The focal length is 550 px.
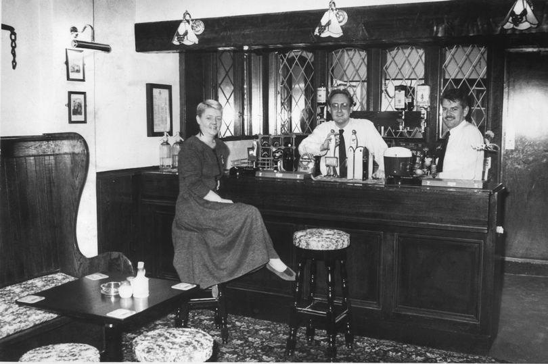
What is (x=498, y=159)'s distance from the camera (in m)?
6.24

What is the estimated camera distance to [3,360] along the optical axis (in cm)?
311

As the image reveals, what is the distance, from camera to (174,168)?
17.6 feet

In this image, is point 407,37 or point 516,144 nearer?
point 407,37

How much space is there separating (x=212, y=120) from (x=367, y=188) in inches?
50.9

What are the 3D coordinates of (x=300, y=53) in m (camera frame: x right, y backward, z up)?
(0.36, -7.60, 1.77)

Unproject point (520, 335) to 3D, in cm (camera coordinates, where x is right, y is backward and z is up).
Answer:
(195, -437, -122)

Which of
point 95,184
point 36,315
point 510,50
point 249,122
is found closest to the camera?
point 36,315

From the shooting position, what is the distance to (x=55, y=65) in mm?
4359

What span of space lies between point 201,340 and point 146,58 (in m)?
3.62

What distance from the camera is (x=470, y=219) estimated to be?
3.86 metres

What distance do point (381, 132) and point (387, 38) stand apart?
9.04 feet

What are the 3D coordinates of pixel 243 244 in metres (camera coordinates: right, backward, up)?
(-0.22, -4.05, -0.46)

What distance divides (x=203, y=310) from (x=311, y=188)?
148 centimetres

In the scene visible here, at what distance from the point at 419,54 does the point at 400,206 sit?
127 inches

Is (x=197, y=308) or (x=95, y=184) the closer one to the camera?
(x=197, y=308)

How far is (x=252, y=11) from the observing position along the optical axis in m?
4.88

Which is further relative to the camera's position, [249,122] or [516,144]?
[249,122]

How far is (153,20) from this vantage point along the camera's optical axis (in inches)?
205

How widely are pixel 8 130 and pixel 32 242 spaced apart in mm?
868

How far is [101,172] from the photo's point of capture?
4.92 meters

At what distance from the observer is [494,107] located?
20.2 feet

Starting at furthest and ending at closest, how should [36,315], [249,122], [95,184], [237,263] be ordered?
1. [249,122]
2. [95,184]
3. [237,263]
4. [36,315]
